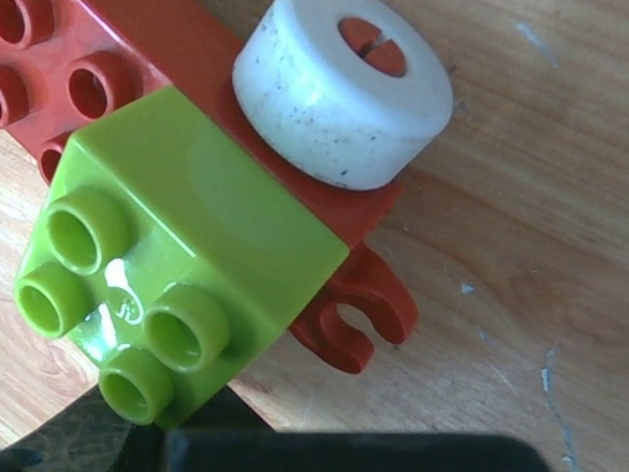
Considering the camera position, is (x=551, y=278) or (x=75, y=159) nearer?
(x=75, y=159)

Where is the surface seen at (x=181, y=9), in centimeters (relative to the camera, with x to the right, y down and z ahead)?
(-1.9, -3.3, 9.1)

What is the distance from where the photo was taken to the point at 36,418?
205mm

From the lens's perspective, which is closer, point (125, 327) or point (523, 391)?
point (125, 327)

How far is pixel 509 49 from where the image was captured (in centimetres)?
8.9

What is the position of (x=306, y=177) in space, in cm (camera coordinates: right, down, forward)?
(-0.1, -0.7, 7.9)

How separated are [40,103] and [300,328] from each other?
0.169ft

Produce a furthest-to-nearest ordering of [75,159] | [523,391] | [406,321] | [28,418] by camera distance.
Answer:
[28,418] > [523,391] > [406,321] > [75,159]

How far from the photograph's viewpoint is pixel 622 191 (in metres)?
0.091

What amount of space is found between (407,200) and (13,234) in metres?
0.110

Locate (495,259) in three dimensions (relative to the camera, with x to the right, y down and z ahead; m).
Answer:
(0.027, 0.004, 0.103)

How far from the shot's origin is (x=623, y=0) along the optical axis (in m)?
0.082

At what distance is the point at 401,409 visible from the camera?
0.126 m

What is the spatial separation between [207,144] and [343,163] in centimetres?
1.6

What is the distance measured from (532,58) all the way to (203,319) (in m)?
0.055

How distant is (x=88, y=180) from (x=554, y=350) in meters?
0.077

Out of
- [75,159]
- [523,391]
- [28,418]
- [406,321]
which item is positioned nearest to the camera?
[75,159]

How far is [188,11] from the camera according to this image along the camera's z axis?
92 mm

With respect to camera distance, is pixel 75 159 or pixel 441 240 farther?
pixel 441 240

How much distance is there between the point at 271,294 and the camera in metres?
0.067

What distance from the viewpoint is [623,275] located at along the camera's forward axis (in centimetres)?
9.6

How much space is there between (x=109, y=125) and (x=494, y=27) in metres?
0.052

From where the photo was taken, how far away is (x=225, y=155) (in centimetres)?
7.4
